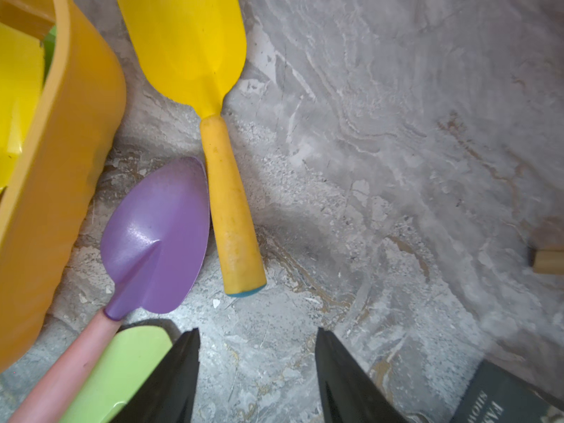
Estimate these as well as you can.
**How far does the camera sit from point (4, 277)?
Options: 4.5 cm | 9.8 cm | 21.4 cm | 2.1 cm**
9.8 cm

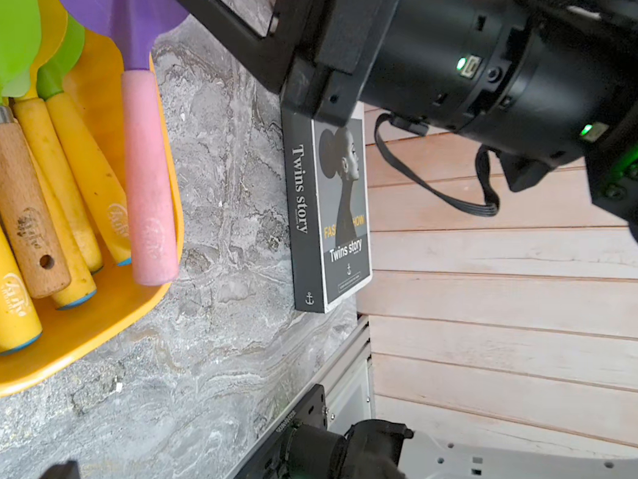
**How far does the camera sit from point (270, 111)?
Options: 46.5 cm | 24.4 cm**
46.5 cm

